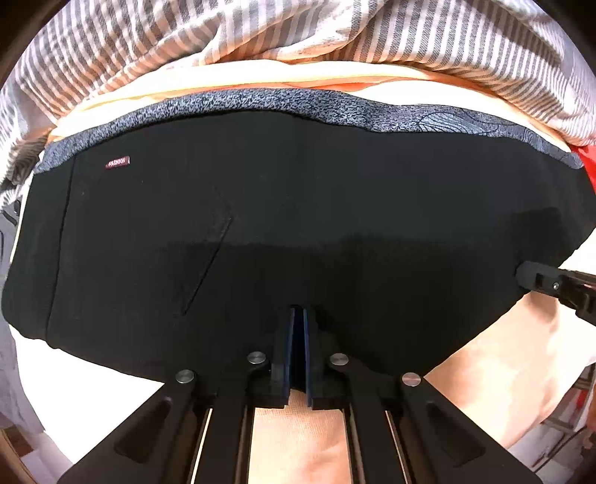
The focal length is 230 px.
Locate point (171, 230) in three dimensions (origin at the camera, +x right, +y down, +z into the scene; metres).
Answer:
(-0.082, -0.014, 0.129)

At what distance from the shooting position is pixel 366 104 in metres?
0.160

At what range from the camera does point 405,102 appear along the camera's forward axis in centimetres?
17.7

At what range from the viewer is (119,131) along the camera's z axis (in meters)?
0.141

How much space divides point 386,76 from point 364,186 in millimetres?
148

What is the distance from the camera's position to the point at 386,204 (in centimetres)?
14.8

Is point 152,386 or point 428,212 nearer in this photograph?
point 152,386

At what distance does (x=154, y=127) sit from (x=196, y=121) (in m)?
0.041

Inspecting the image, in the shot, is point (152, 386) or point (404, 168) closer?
point (152, 386)

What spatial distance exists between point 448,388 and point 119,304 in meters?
0.233

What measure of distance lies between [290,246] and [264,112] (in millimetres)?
110

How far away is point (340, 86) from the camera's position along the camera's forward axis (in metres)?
0.181

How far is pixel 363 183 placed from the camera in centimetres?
15.1

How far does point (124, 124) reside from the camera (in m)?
0.140

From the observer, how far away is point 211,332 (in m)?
0.116

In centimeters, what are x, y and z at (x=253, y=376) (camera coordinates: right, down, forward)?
(-1.6, 4.3, 7.1)

